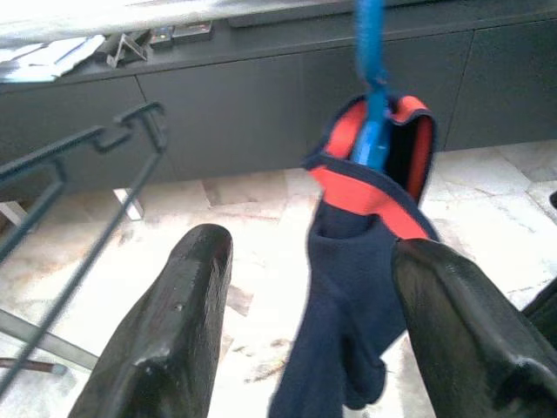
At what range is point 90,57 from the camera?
86.3 centimetres

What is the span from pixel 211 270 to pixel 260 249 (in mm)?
1040

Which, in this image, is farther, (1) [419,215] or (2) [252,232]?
(2) [252,232]

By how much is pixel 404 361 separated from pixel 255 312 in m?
0.39

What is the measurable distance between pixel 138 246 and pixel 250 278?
16.27 inches

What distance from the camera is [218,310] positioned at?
0.274ft

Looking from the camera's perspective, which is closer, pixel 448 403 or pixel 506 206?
pixel 448 403

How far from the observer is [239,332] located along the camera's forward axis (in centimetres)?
92.1

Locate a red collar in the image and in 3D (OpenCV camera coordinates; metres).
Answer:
(371, 175), at (0.038, -0.014, 0.147)

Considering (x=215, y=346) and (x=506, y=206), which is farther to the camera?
(x=506, y=206)

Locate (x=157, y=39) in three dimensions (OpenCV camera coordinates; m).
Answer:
(-0.306, -0.426, 0.877)

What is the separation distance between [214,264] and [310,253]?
0.354 ft

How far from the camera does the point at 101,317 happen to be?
99.2 centimetres

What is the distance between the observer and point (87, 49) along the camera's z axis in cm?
85.5

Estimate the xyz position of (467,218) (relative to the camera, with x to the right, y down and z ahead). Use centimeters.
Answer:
(58.8, 2.6, 109.6)

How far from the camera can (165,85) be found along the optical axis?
83.9cm

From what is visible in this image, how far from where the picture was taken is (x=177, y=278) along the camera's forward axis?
2.78 inches

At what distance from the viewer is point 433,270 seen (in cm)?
7.8
